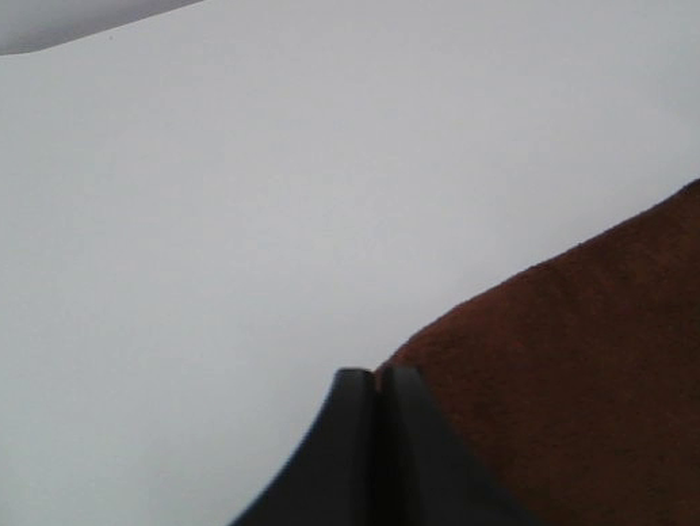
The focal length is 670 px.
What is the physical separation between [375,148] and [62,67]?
348 millimetres

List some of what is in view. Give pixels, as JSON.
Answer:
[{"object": "towel", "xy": [646, 380]}]

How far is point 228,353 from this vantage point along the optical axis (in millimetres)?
341

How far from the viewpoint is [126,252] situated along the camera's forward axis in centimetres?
41.3

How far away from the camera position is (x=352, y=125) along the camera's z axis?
475mm

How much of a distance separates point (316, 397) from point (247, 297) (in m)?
0.081

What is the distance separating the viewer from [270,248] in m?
0.394

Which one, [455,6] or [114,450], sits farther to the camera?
[455,6]

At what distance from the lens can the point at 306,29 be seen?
60.3 cm

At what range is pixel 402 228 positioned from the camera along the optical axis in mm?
387

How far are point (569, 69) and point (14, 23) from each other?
20.40 inches

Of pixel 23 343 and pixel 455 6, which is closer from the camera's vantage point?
pixel 23 343

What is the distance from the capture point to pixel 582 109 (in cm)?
44.3

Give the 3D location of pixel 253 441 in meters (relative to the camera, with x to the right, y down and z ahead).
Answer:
(-0.042, 0.079, 0.301)

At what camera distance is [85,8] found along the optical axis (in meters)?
0.677

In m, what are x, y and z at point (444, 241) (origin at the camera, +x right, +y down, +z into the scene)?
(0.053, -0.012, 0.372)

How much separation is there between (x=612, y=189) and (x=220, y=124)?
28.7 centimetres

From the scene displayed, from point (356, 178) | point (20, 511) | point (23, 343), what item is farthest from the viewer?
point (356, 178)
